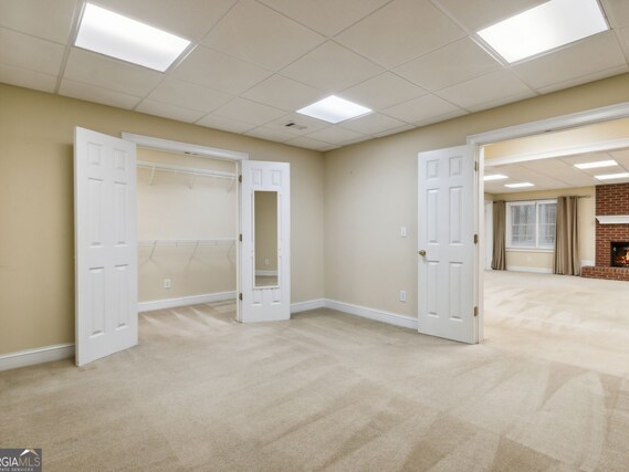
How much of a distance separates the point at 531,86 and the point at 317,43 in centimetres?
203

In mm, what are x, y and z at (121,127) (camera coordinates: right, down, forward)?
(-2072, -1163, 3686)

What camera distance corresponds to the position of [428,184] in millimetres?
3982

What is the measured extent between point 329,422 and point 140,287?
4267 mm

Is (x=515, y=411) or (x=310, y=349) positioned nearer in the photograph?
(x=515, y=411)

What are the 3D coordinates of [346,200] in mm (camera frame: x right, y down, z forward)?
(503, -549, 5221)

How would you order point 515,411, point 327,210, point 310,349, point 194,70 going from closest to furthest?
point 515,411 → point 194,70 → point 310,349 → point 327,210

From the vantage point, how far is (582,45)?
232cm

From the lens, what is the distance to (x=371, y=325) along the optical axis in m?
4.46

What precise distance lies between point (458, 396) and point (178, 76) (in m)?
3.41

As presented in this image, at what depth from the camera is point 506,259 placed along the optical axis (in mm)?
11033

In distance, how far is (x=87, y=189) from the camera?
3.24m

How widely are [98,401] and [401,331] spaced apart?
3.16 metres

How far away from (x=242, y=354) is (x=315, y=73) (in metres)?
2.72

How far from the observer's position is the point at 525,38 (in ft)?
7.51

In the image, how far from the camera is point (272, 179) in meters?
4.76

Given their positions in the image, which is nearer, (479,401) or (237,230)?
(479,401)

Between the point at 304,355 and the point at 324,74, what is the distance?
260 centimetres

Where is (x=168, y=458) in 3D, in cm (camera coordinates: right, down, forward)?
(-79, 120, 185)

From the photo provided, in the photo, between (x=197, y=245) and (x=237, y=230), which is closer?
(x=237, y=230)

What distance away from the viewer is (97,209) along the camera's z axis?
3.33 metres

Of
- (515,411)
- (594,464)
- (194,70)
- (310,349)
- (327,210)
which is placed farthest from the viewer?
(327,210)

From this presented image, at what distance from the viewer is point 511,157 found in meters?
5.43
